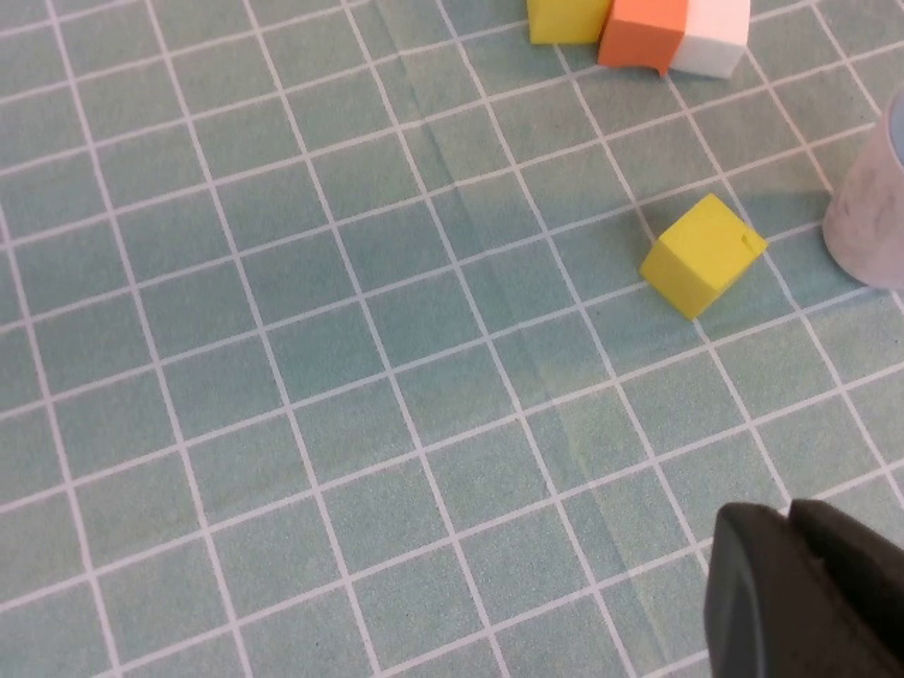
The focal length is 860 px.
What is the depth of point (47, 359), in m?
0.388
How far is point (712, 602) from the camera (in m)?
0.117
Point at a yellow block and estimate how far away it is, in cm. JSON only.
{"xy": [708, 247], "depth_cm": 37.6}
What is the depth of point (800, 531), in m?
0.103
